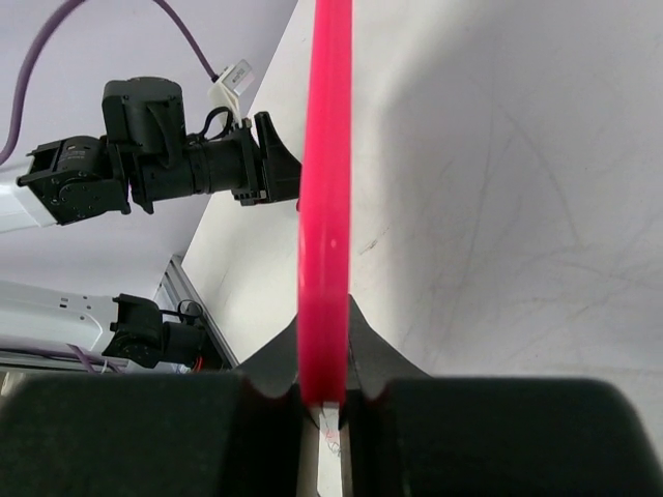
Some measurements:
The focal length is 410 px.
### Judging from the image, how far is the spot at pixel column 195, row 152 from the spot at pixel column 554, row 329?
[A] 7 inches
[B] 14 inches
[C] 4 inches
B

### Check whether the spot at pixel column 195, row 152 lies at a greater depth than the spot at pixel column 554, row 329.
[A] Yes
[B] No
A

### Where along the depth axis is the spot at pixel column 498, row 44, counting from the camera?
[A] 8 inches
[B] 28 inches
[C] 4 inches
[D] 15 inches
D

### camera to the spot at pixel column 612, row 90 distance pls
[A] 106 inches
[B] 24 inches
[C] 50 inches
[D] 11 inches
D

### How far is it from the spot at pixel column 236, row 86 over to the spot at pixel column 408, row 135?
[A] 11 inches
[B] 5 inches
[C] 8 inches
C

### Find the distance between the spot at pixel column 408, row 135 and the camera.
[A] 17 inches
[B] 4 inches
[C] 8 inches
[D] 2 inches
A

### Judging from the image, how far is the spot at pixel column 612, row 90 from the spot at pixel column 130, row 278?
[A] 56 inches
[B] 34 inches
B

